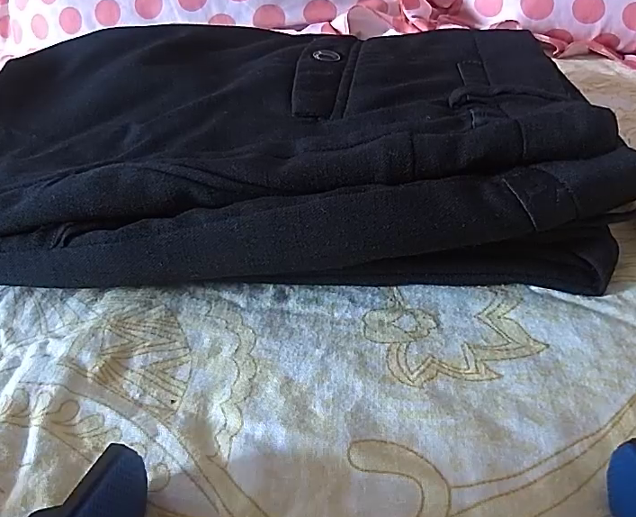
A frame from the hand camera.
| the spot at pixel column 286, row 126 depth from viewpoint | 0.211 meters |
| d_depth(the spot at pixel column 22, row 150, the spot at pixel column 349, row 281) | 0.066 meters |
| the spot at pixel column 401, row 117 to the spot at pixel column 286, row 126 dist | 0.045 meters |
